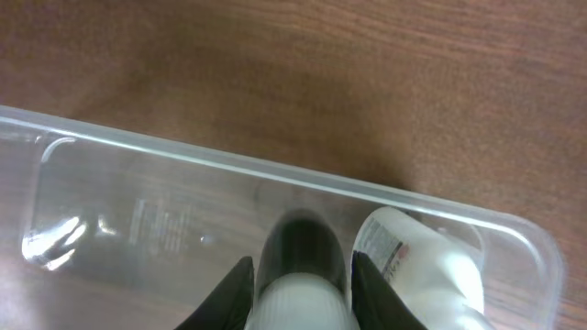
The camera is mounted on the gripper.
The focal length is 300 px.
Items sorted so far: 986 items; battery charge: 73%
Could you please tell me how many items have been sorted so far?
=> So far, 986 items have been sorted.
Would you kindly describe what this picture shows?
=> Gripper fingers are close around a rounded object with a dark top and a pale lower part, over a pale tray on a brown wood-grained surface, with a white object beside it in the tray.
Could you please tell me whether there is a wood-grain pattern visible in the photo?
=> Yes, there is a wood-grain pattern visible.
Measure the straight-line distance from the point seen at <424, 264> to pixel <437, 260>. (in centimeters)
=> Approximately 0.5 centimetres.
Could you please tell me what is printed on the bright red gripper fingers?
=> The gripper fingers are black, not red.
